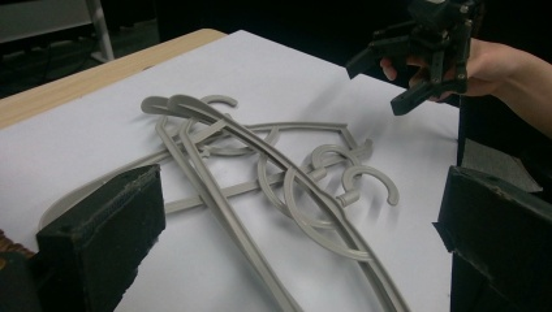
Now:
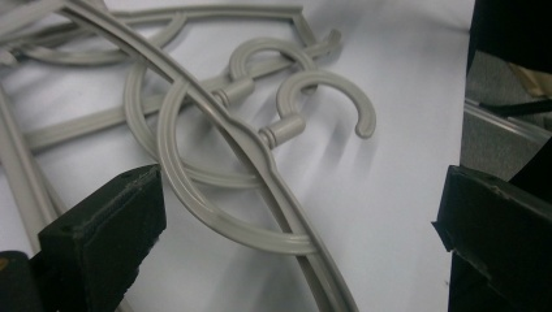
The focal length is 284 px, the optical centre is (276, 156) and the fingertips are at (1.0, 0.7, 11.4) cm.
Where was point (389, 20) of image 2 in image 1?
[402, 132]
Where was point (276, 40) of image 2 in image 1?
[335, 145]
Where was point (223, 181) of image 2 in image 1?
[315, 224]
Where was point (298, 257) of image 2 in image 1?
[361, 263]
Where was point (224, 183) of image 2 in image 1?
[316, 225]
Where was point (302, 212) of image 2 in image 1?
[364, 239]
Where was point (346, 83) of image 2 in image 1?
[380, 173]
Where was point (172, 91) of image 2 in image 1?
[289, 170]
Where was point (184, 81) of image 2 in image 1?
[290, 166]
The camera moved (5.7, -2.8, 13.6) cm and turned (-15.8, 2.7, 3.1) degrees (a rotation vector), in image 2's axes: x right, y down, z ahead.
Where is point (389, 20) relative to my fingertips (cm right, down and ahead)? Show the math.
Same point in image 1: (402, 132)
Lens distortion: small, but the parallax is too slight for a reliable depth
Depth by eye ≈ 29.7 cm
Right of the camera ≈ 12.0 cm
Down from the camera ≈ -14.4 cm
Offset = (right, down, depth) - fingertips = (12.0, -14.4, 29.7) - (1.0, 0.7, 11.4) = (11.0, -15.1, 18.3) cm
Is that point where the fingertips would close? no
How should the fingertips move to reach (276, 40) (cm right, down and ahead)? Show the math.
Same point in image 1: (335, 145)
Lens distortion: small
Corrected for the turn = (335, 145) rotated by (15.8, -2.7, -3.1) degrees = (321, 61)
Disparity in x = 321 - 276 = 45 px
Pixels from centre = 321 - 276 = 45 px
Depth = (focal length · move right - pixels from centre · move ahead) / disparity = (284 · 5.7 - 45 · 13.6) / 45 = (1618.8 - 612) / 45 = 1006.8 / 45 = 22.4 cm
Right of the camera = (x - centre x) · depth / focal length = (276 - 276) · 22.4 / 284 = 0.0 cm
Down from the camera = (y - centre y) · depth / focal length = (40 - 156) · 22.4 / 284 = -9.1 cm
Offset = (right, down, depth) - fingertips = (0.0, -9.1, 22.4) - (1.0, 0.7, 11.4) = (-1.0, -9.8, 11.0) cm
Is that point where the fingertips would close? no
